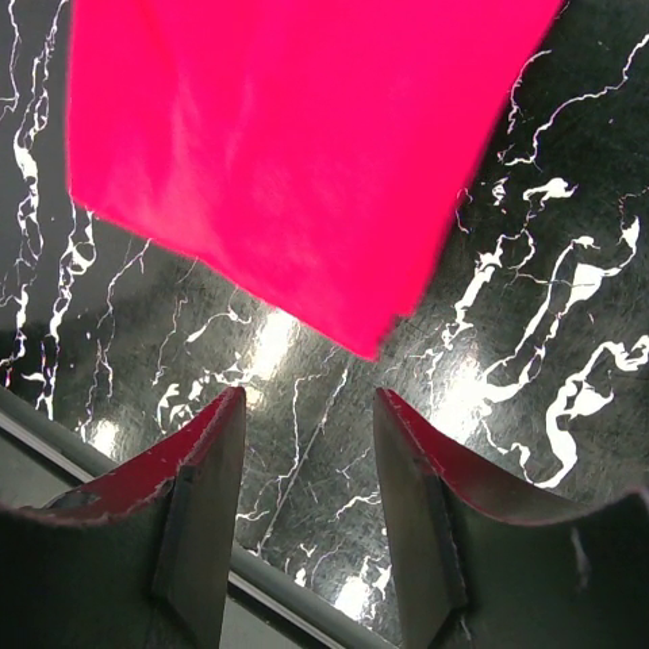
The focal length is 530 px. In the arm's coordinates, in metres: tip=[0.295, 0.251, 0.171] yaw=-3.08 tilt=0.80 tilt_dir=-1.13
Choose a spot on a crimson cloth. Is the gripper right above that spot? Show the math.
Crimson cloth: at (283, 149)
Going straight down, the gripper lands at: (412, 327)
Offset right in the image ~ -0.066 m
Offset up in the image ~ 0.097 m
Image right, in the arm's axes = (cos(yaw), sin(yaw)) = (cos(-3.08), sin(-3.08)) = (-0.998, -0.062)
Image up, in the arm's axes = (-sin(yaw), cos(yaw)) = (0.062, -0.998)
Move = offset right * image right + offset up * image up = -0.066 * (-0.998, -0.062) + 0.097 * (0.062, -0.998) = (0.072, -0.093) m
Target = tip + move = (0.295, 0.251) + (0.072, -0.093) = (0.367, 0.158) m
Distance to move = sqrt(0.072**2 + (-0.093)**2) = 0.118 m
Lined up (within 0.02 m)? 0.118 >= 0.02, so no
